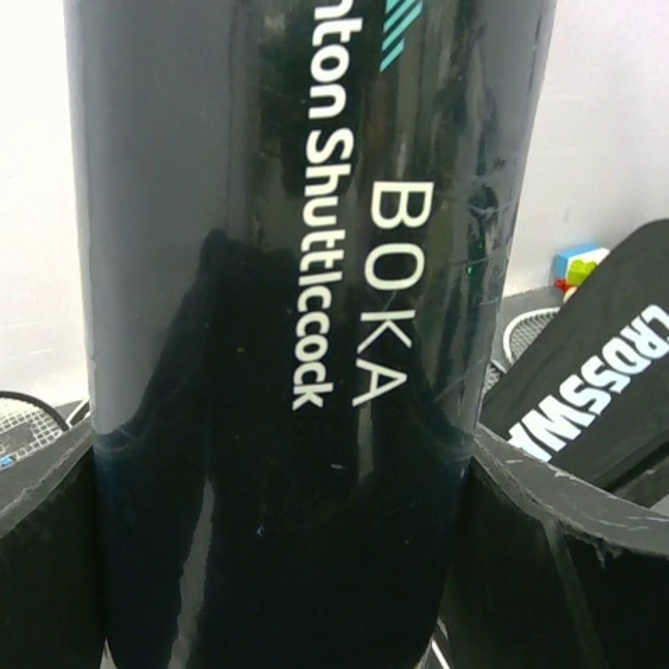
How far sideways must you move the gripper to be aligned with the black tube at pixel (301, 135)?
0.003 metres right
How far off is the black tube from whoever took this picture?
0.065 metres
